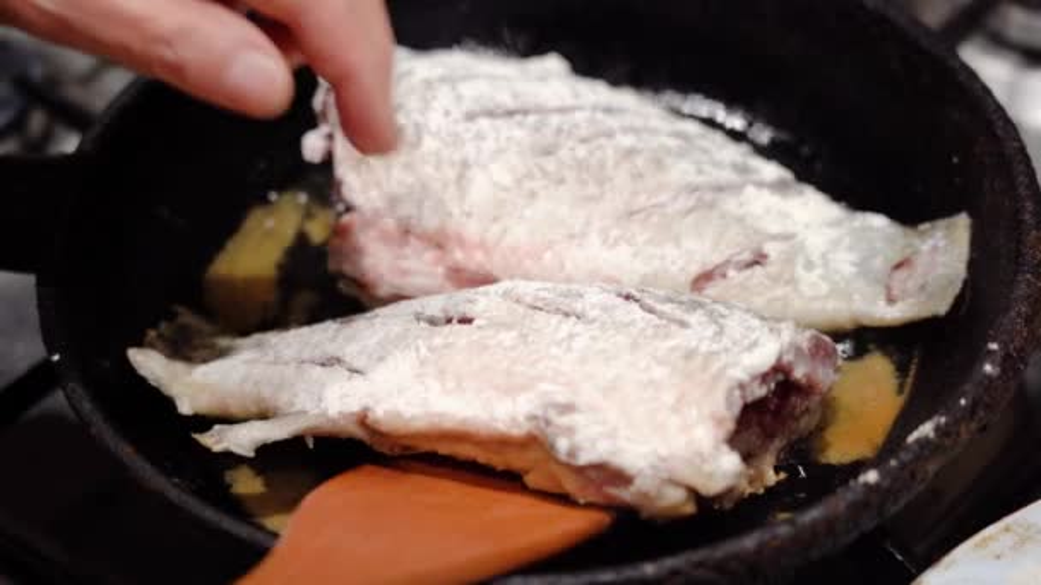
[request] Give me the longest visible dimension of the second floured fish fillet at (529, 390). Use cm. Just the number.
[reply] 17.0
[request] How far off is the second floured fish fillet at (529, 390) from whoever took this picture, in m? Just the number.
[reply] 0.395
